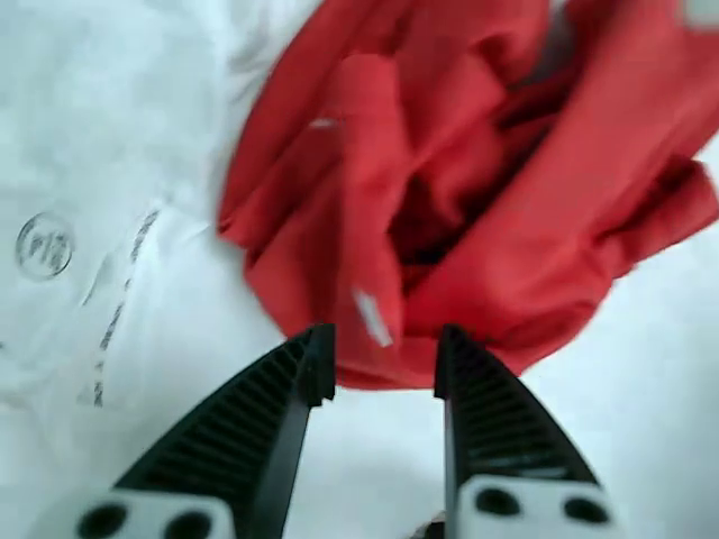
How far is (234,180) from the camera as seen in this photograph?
0.715 ft

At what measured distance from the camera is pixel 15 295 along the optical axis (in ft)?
0.744

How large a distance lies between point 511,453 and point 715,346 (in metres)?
0.214

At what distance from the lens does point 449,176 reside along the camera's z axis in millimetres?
169

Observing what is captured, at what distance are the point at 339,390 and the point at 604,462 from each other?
0.143 m

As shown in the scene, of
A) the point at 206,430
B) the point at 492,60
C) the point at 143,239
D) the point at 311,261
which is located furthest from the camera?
the point at 143,239

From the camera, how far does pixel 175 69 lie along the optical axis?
199mm

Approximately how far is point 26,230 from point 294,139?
0.121 metres

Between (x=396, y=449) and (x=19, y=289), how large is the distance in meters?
0.196

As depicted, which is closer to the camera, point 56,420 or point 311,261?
point 311,261

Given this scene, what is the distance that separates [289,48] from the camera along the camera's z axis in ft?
0.680

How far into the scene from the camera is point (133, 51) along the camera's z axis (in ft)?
0.645

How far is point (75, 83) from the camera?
20.1 cm

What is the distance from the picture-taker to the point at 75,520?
70 mm

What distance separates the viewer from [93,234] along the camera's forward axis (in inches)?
8.74

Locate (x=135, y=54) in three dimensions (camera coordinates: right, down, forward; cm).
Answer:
(-8.7, -8.3, 19.7)

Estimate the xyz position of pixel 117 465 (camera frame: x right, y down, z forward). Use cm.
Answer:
(-12.9, 10.4, 27.1)

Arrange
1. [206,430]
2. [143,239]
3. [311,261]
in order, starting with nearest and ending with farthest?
[206,430]
[311,261]
[143,239]

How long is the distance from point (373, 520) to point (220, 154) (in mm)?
211

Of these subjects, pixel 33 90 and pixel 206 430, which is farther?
pixel 33 90

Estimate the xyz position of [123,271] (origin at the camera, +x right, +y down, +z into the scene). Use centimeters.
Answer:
(-10.9, 0.1, 23.4)

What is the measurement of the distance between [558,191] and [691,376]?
0.156m

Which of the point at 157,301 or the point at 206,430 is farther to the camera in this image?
the point at 157,301
